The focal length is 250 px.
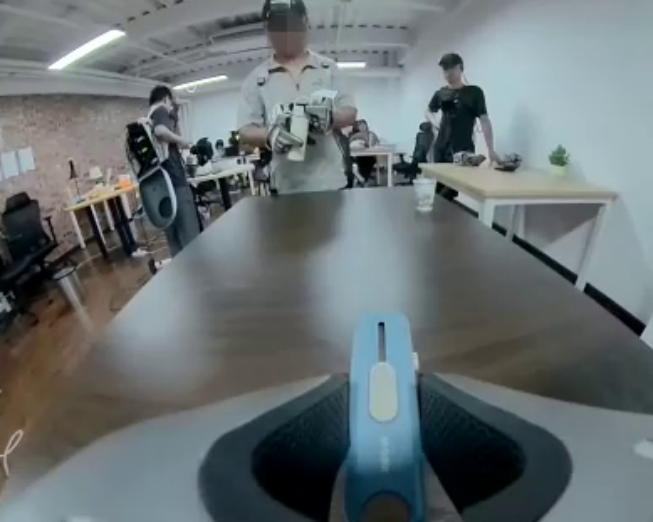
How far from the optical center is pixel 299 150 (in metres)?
0.86

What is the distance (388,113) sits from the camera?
16.693 feet

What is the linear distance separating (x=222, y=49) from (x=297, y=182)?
178.50 inches

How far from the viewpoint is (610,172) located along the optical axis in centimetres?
89.3

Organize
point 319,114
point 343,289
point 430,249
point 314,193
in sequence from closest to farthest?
point 343,289 < point 430,249 < point 319,114 < point 314,193

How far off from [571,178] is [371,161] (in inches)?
143.85

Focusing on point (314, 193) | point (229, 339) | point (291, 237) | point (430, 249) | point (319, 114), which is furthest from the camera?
point (314, 193)

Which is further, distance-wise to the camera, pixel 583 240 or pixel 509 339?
pixel 583 240

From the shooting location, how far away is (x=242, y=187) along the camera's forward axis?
16.571 feet

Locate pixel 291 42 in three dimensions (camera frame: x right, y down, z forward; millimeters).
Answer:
(-181, -855, 835)

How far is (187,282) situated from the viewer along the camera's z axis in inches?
19.30

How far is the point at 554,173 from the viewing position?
126.6cm

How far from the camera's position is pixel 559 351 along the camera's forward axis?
21.3 cm

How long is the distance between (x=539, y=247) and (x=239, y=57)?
6255mm

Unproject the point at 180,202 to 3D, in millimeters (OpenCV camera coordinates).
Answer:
(-1238, -478, 2052)

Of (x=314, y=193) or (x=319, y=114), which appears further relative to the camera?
(x=314, y=193)

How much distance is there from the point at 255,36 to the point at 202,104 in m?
2.59

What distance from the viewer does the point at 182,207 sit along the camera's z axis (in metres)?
2.08

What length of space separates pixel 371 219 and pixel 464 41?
3.27 meters

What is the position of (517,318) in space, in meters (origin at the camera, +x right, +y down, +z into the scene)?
(0.257, 0.082, 0.279)

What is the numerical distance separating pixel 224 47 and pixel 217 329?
518.1 centimetres

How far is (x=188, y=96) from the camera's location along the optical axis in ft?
17.02

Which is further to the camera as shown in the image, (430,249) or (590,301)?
(430,249)
